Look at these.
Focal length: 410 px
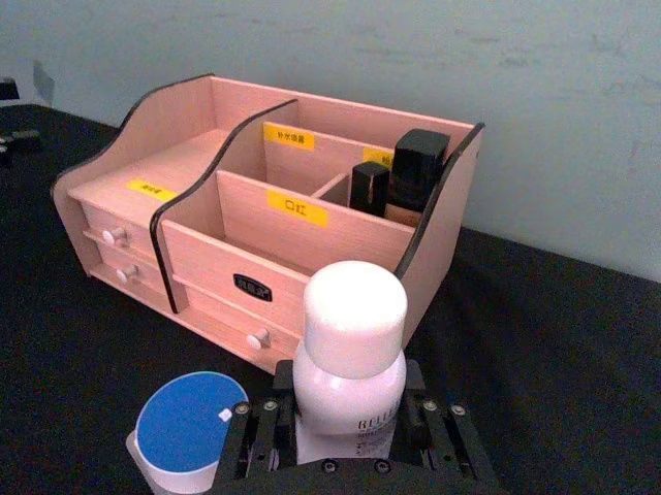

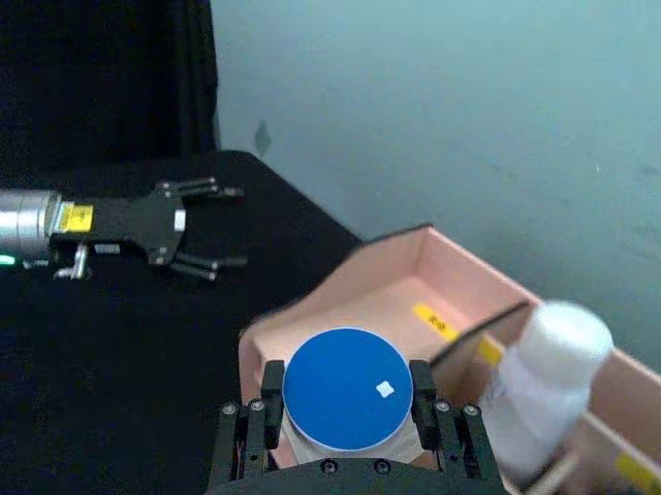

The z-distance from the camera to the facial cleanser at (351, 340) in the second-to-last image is 12 cm.
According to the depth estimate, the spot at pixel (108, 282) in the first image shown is 35 cm from the camera.
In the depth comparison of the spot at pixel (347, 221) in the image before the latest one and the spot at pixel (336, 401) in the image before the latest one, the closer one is the spot at pixel (336, 401) in the image before the latest one.
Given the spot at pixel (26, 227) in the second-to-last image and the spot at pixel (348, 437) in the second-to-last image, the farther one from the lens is the spot at pixel (26, 227) in the second-to-last image.
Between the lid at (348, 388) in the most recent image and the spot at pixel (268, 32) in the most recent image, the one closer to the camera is the lid at (348, 388) in the most recent image.
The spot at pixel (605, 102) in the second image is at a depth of 31 cm.
